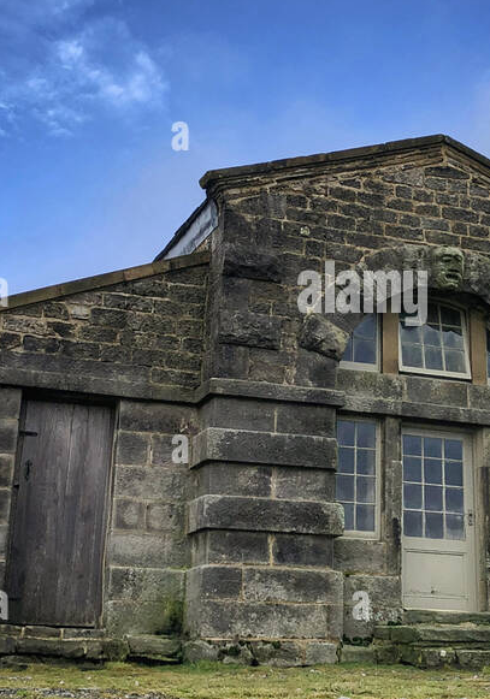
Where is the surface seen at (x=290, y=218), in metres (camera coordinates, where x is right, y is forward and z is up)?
(0.57, 14.99, 1.62)

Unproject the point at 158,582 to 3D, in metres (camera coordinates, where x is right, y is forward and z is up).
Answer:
(-0.98, 14.00, -2.67)

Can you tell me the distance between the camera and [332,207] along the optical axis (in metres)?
15.2

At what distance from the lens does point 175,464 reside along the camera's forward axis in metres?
14.4

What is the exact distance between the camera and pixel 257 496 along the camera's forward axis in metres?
13.8

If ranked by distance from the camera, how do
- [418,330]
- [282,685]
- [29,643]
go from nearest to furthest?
[282,685] < [29,643] < [418,330]

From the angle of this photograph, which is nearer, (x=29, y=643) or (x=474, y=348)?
(x=29, y=643)

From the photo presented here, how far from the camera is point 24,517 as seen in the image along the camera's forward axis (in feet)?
45.6

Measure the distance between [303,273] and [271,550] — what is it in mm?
3408

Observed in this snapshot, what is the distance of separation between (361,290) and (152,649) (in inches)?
195

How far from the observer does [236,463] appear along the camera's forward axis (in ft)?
45.5

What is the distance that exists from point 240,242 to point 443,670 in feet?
18.1

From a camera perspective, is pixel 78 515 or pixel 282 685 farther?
pixel 78 515

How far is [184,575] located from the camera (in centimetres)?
1405

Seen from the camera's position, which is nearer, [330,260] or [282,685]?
[282,685]

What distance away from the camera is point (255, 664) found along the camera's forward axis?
43.3ft

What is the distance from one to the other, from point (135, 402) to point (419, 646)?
434cm

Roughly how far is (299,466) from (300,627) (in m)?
1.82

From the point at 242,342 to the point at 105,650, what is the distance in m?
3.78

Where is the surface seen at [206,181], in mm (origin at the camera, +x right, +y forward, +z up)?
(-466, 15127, 2087)

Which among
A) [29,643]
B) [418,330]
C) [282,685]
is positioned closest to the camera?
[282,685]

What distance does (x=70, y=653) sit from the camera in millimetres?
13306

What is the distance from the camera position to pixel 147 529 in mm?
14135
